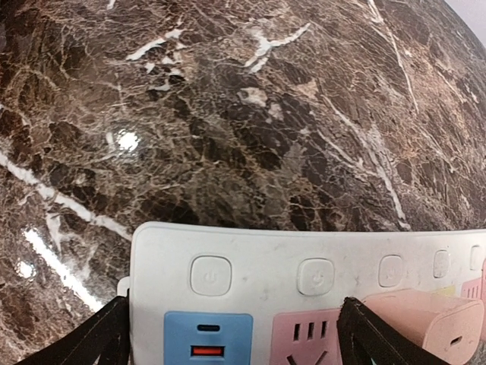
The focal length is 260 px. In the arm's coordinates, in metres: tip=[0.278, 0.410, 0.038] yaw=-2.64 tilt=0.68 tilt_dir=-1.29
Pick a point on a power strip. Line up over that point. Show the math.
Power strip: at (304, 263)
Spot straight below the gripper: (236, 315)
Offset right in the image ~ 0.024 m
Offset up in the image ~ 0.021 m
Image right, in the arm's axes = (cos(yaw), sin(yaw)) = (cos(-2.64), sin(-2.64)) = (-0.877, -0.481)
Image up, in the arm's axes = (-sin(yaw), cos(yaw)) = (0.481, -0.877)
Move = offset right * image right + offset up * image up = 0.024 * (-0.877, -0.481) + 0.021 * (0.481, -0.877) = (-0.011, -0.030) m
Target = tip + move = (0.278, 0.410) + (-0.011, -0.030) = (0.267, 0.380) m
Distance to move = sqrt((-0.011)**2 + (-0.030)**2) = 0.032 m
Lined up already (within 0.02 m)? 0.032 >= 0.02, so no
